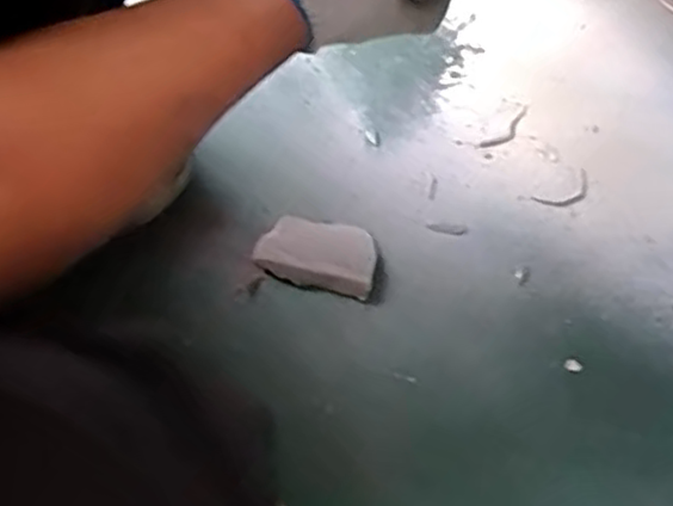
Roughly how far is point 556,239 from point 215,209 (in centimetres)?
30.4

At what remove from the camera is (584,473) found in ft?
1.934

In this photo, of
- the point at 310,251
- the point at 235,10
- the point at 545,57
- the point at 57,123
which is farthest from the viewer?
the point at 545,57

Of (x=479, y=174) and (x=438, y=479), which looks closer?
(x=438, y=479)

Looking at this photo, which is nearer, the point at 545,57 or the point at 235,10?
the point at 235,10

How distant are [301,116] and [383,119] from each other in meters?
0.079

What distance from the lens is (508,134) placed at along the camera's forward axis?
29.22 inches

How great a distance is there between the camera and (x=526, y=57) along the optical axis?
789 millimetres

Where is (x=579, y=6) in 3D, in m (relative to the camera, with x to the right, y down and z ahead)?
(0.263, -0.267, 0.827)

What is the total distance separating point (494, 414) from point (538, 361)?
6.1 centimetres

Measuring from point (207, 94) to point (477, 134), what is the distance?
0.400 metres

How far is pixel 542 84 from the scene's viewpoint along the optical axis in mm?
772

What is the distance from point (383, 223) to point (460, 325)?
115 mm

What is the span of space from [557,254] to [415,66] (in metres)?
0.247

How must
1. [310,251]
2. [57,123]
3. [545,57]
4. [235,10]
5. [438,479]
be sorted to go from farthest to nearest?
1. [545,57]
2. [310,251]
3. [438,479]
4. [235,10]
5. [57,123]

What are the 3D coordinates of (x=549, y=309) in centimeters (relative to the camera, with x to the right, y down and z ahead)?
(18.2, 4.8, 65.1)

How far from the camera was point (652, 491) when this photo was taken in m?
0.583

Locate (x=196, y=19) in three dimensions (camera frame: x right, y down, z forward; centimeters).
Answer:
(-7.4, -12.3, 41.7)

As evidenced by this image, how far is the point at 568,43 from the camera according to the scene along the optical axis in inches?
31.58

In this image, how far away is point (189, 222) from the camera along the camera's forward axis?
2.221 feet

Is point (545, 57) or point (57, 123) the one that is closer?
point (57, 123)

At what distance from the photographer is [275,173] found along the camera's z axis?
71.4cm

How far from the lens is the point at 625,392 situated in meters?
0.618
